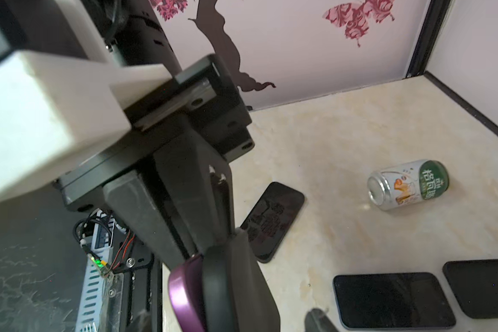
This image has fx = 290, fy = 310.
Moving the dark phone at (397,300) over to the purple phone at (186,277) requires a horizontal shift in the frame to the left.
Compared with the dark phone at (397,300), the purple phone at (186,277) is, in distance from the camera, closer.
